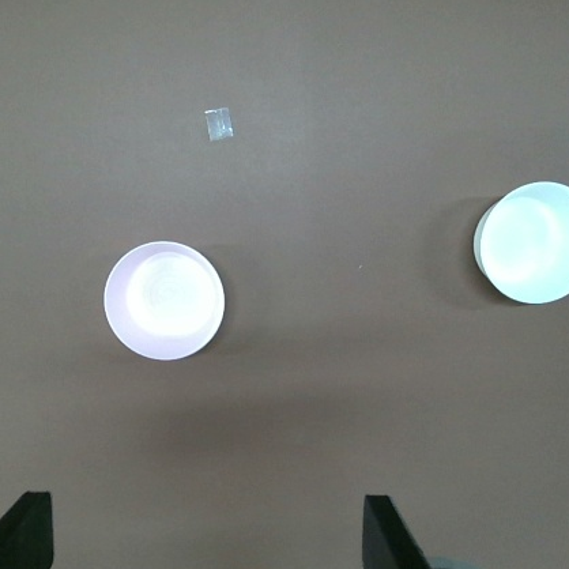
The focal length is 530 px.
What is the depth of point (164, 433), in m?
0.59
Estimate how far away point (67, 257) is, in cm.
56.2
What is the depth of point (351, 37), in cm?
52.6
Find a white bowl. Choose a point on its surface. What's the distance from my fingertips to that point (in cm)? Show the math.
Where the fingertips would meet: at (210, 504), depth ≈ 16.4 cm
White bowl: at (162, 293), depth ≈ 56.6 cm
Ahead = object depth - fingertip depth = 56.6 - 16.4 = 40.2 cm
Right of the fingertips ≈ -7.7 cm
Down from the fingertips ≈ -7.5 cm
Distance = sqrt(ahead^2 + right^2 + down^2) = sqrt(40.2^2 + (-7.7)^2 + (-7.5)^2) = 41.6 cm
